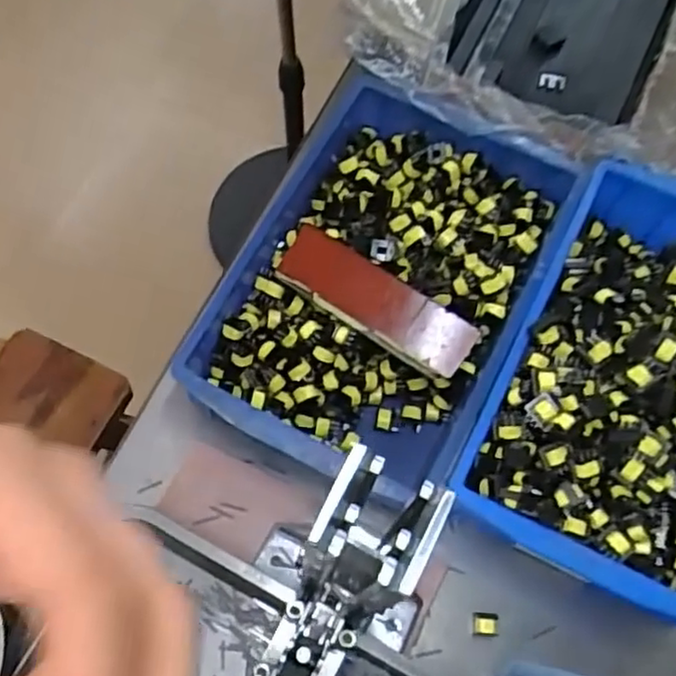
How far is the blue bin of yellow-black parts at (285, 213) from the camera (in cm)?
63.4
